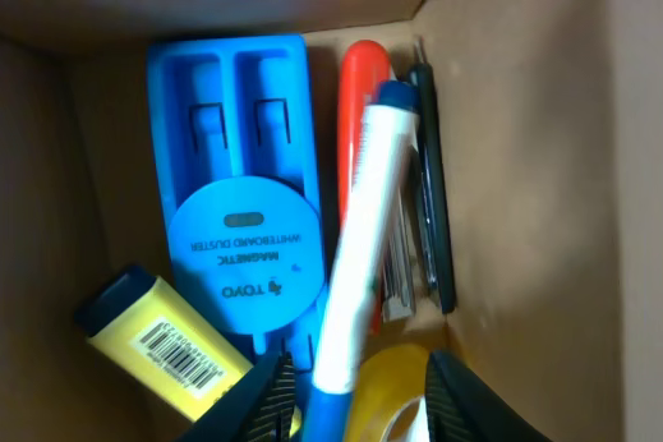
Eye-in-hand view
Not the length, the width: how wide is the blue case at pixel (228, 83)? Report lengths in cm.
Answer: about 5.0 centimeters
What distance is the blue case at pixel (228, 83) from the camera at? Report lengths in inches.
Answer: about 5.3 inches
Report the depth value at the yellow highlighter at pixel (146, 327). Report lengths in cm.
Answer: about 11.8 centimeters
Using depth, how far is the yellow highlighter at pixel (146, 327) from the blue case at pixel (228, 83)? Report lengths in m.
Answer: about 0.080 meters
